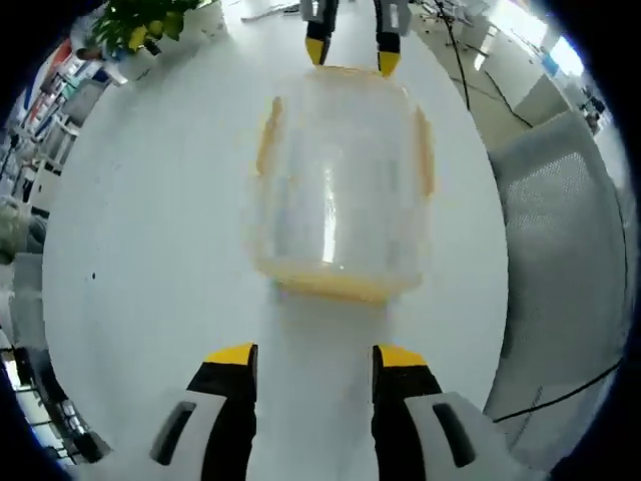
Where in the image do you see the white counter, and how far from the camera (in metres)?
(150, 251), 0.198 metres

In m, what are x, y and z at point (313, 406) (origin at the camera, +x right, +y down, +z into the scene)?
(-0.004, 0.153, 0.164)

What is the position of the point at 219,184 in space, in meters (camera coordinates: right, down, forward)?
(-0.106, -0.068, 0.205)

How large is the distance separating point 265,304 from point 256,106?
23.7cm

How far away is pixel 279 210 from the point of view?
0.20 metres

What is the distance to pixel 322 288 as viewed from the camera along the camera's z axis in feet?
0.60

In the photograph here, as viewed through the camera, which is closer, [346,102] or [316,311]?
[316,311]

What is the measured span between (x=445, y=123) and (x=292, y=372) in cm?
34.1

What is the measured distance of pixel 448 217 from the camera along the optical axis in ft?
0.62

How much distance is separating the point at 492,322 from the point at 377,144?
9.45 inches

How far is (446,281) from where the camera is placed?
179 mm

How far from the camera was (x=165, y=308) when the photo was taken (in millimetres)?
186

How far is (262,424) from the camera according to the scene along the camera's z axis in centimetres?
16.1

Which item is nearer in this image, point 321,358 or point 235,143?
point 321,358

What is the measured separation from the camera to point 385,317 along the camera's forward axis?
17.7 cm

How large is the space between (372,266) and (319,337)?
0.08 meters

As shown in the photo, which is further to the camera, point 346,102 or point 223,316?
point 346,102

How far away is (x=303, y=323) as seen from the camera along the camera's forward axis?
179 millimetres
